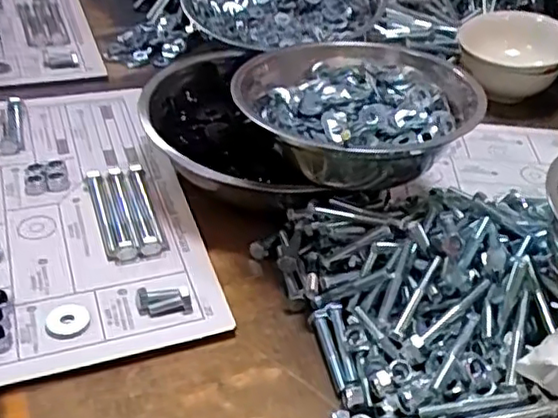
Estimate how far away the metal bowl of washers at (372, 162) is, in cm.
58.1
